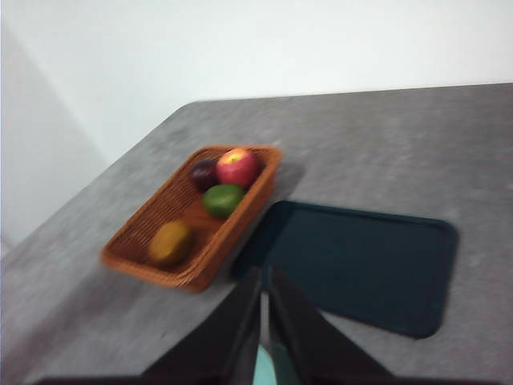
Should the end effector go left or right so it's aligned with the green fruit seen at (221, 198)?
Left
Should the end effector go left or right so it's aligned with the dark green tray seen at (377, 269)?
Right
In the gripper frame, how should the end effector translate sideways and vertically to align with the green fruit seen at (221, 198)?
6.4 centimetres left / 13.8 centimetres down
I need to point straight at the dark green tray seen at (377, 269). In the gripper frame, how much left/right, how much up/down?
13.7 centimetres right / 17.3 centimetres down
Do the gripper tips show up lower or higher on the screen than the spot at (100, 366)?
Higher
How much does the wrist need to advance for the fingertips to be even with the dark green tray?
26.9 centimetres
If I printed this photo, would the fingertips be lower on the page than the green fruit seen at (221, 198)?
Yes
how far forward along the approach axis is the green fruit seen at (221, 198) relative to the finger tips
40.8 centimetres
